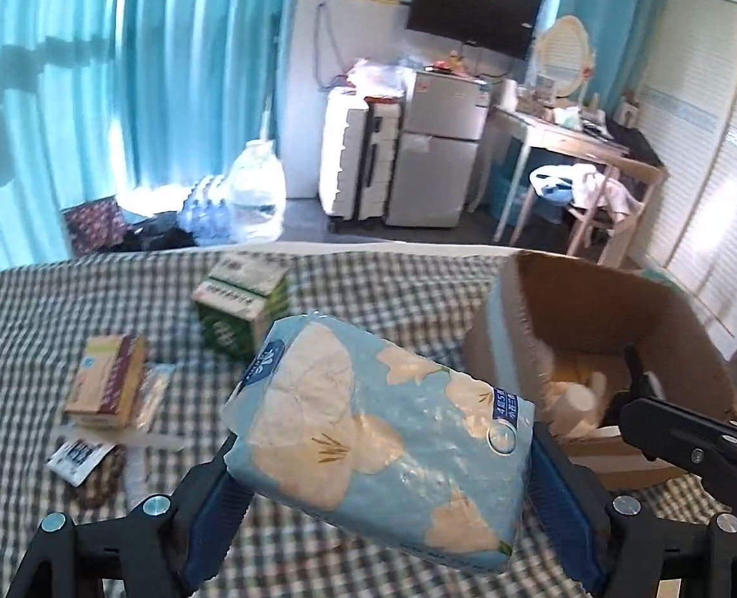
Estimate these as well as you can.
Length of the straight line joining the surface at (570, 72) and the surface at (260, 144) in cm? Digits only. 179
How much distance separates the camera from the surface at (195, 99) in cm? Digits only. 175
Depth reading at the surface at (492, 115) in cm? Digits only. 196
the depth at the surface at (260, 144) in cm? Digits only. 152
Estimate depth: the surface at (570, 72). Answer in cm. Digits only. 182
